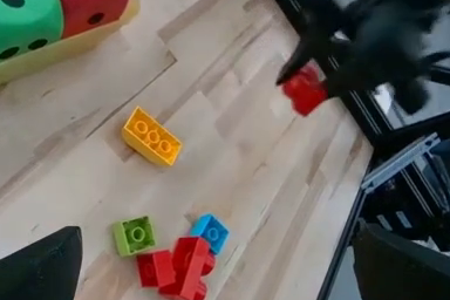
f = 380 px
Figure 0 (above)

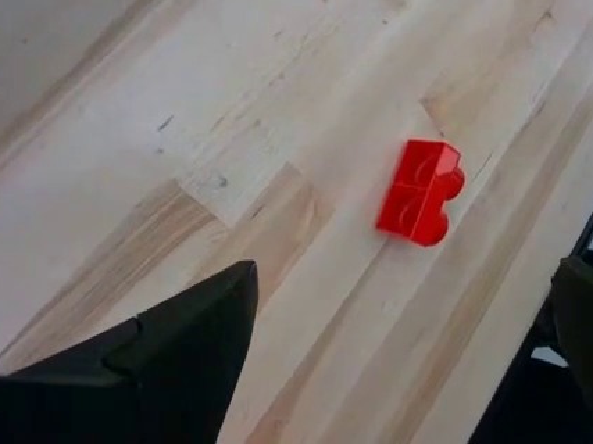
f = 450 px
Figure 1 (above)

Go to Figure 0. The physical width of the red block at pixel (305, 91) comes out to 33 millimeters.
